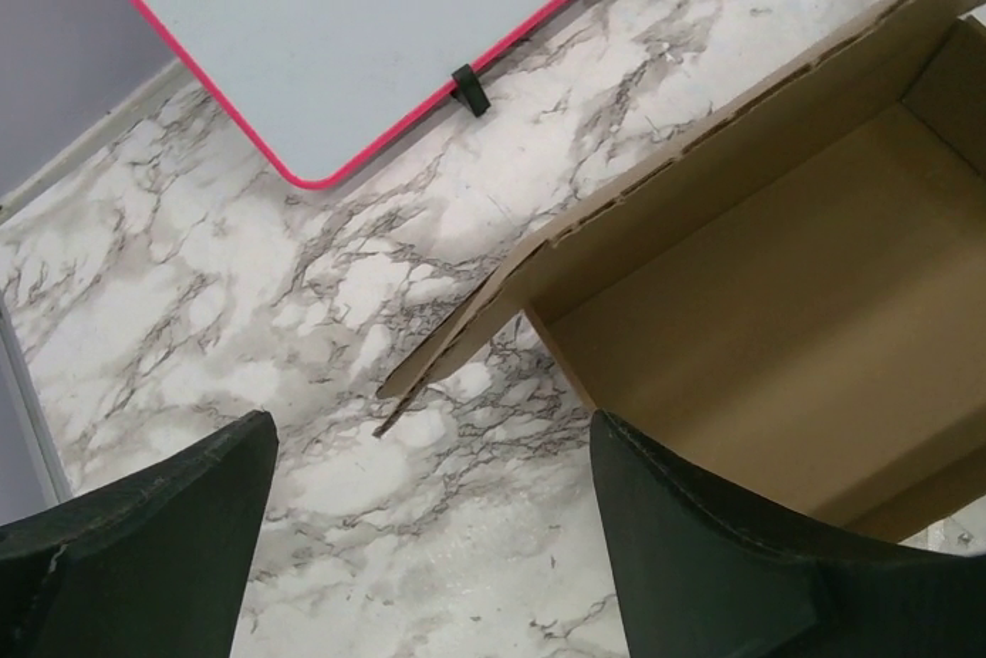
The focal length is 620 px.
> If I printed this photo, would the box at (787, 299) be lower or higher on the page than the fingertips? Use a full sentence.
The box at (787, 299) is higher in the photo.
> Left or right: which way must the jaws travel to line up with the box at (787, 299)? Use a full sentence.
The lateral correction needed for the box at (787, 299) is to the right.
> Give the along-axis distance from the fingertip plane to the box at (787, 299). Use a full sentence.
The approach-axis offset between the TCP and the box at (787, 299) is 0.161 m.
